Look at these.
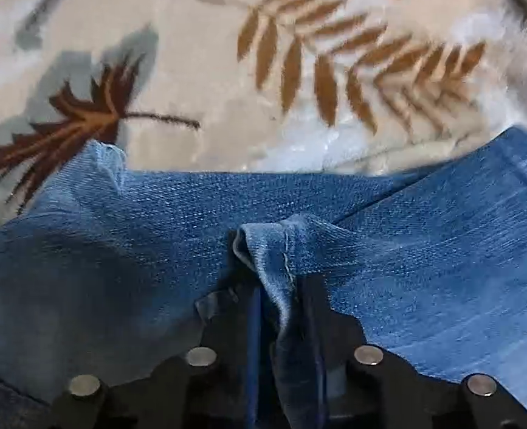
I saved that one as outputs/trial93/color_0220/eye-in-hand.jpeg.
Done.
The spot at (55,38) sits 20 centimeters from the camera.
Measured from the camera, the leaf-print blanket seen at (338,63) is 20 centimeters away.
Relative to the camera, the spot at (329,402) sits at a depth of 7 centimeters.
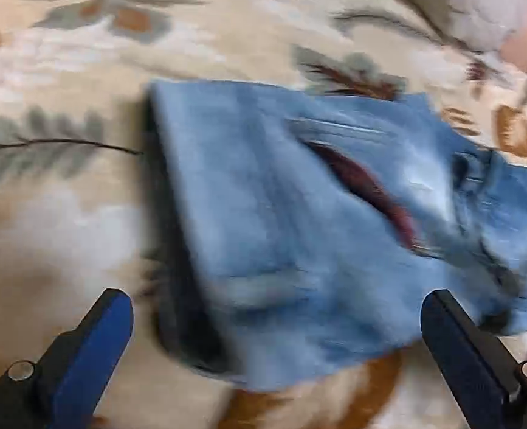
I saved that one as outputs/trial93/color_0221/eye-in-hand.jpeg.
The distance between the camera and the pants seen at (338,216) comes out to 19 centimeters.
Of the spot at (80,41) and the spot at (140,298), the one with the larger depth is the spot at (80,41).
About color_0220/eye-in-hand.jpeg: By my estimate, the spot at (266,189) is 13 centimeters from the camera.
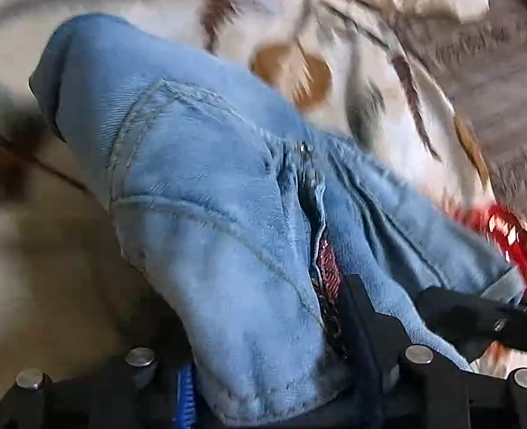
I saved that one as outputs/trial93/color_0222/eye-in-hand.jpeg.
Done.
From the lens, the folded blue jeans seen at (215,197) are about 10 centimeters away.
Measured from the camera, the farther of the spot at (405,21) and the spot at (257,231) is the spot at (405,21).
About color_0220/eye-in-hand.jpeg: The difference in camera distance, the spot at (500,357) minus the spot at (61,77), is -8 centimeters.
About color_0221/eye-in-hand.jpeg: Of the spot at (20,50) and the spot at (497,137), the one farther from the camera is the spot at (497,137).
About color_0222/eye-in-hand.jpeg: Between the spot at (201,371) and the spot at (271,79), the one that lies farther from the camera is the spot at (271,79).
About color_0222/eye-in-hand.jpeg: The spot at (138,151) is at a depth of 10 centimeters.
